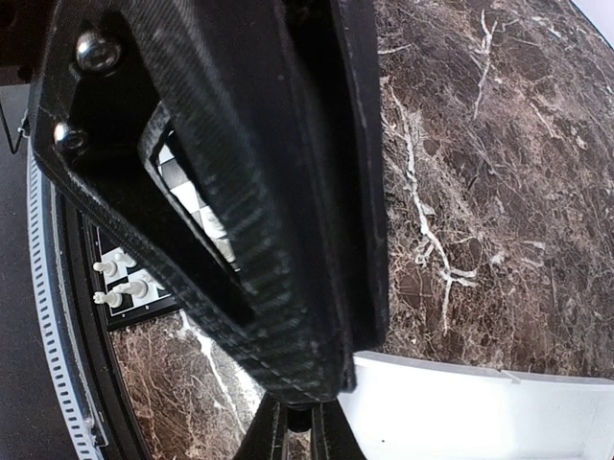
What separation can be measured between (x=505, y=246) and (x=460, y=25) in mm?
252

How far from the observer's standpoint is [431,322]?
0.802 ft

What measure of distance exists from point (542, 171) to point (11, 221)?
2.216 ft

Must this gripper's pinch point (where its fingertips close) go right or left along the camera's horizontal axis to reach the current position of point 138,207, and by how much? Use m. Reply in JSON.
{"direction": "left", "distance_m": 0.031}

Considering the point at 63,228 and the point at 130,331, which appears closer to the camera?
the point at 130,331

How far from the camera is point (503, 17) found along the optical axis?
28.3cm

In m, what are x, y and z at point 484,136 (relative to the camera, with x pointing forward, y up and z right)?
(0.264, 0.088, 0.173)

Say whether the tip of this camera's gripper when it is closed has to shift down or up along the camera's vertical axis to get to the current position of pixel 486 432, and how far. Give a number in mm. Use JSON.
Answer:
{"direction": "down", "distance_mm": 118}

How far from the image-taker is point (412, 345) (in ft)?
0.800

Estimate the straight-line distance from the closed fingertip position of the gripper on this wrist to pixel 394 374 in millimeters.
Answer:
176

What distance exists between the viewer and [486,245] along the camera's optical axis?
24.7 cm

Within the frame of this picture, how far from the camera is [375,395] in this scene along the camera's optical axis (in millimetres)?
238

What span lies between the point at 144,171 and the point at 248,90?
0.037m

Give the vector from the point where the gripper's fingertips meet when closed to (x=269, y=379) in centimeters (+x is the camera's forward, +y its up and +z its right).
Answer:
(-3.2, 2.2, -0.6)

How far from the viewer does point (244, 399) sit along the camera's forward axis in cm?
26.0

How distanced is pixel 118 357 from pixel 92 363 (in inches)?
1.68

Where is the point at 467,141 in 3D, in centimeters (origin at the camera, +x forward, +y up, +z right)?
(26.7, 8.2, 15.5)

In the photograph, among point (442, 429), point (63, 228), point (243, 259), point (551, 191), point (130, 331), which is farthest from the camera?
point (63, 228)

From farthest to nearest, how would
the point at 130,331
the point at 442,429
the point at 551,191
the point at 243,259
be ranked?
the point at 130,331
the point at 551,191
the point at 442,429
the point at 243,259

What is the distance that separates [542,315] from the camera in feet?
0.734

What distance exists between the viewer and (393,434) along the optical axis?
0.744 ft

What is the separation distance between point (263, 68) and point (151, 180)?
1.47 inches

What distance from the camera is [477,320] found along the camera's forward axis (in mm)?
236

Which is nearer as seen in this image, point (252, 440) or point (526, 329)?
point (252, 440)

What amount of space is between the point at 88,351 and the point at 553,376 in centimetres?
46.4

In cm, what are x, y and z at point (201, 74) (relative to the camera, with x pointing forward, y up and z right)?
(3.3, 1.7, -1.1)

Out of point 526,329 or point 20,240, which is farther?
point 20,240
